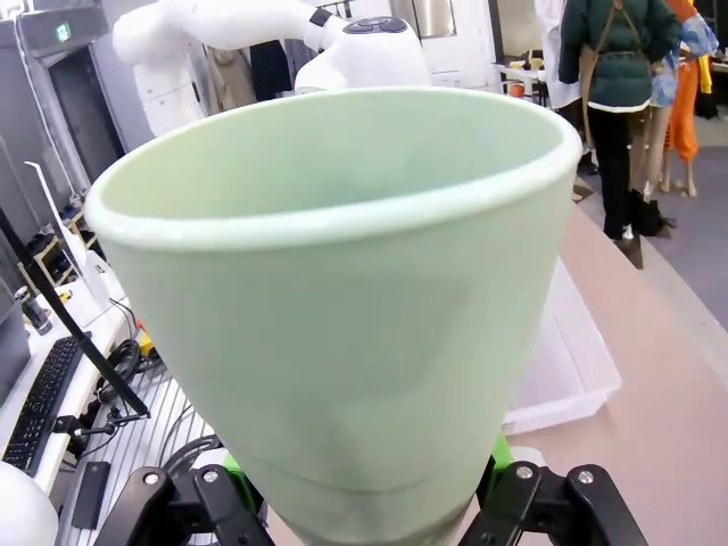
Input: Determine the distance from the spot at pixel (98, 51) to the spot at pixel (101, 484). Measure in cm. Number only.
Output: 403
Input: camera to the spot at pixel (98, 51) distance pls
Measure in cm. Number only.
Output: 288
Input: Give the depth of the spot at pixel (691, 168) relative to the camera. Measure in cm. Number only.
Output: 204
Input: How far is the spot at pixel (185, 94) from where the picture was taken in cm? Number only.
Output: 66
